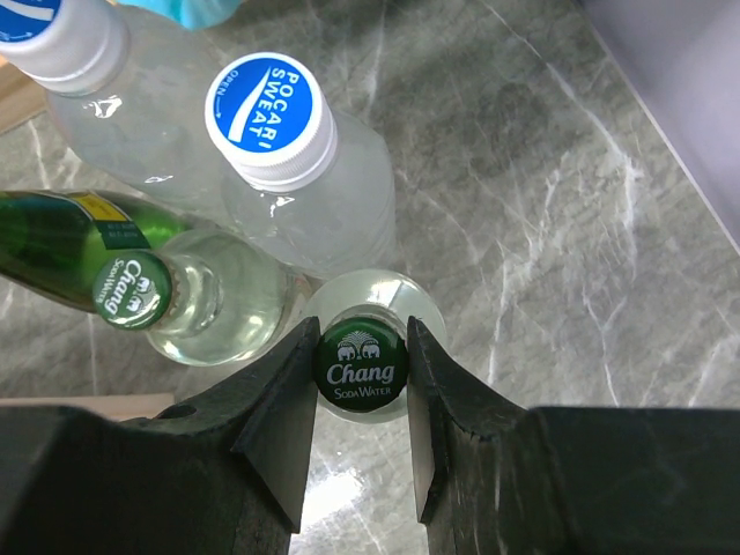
Viewed from the camera, which direction does the beverage bottle at (x=315, y=202) move if it trades places with the green cap at (x=132, y=289): left or right?
Answer: Left
From the viewpoint of someone looking back toward the camera, is the beverage bottle at (x=315, y=202) right of the green cap at (x=132, y=289)?
Answer: No
